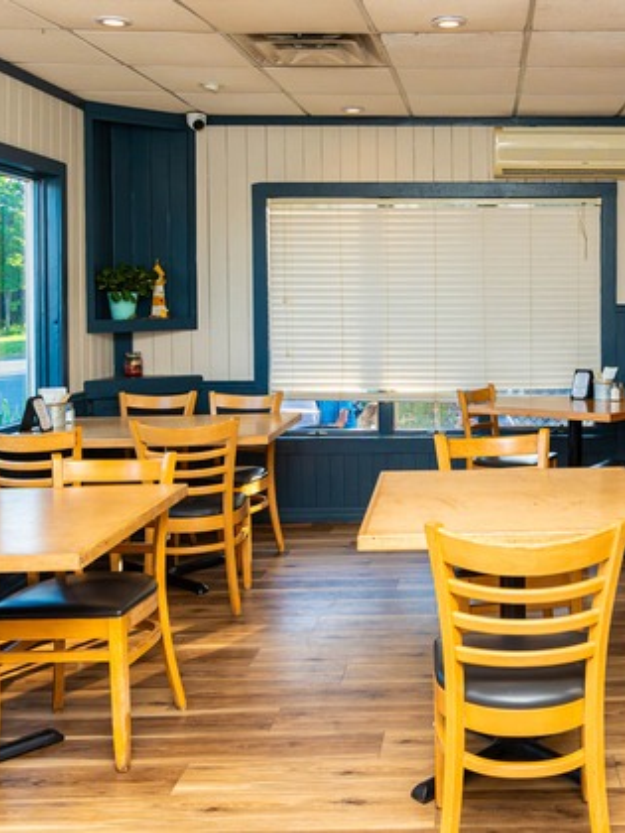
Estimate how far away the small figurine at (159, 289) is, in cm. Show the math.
Edges: (159, 261), (159, 319)
Actual span ≈ 36.6 cm
Span in pixels = 319 - 261 = 58 px
Focal length ≈ 1140 px
Distance from the camera = focal length * actual span / span in pixels = 1140 * 36.6 / 58 = 719.4 cm
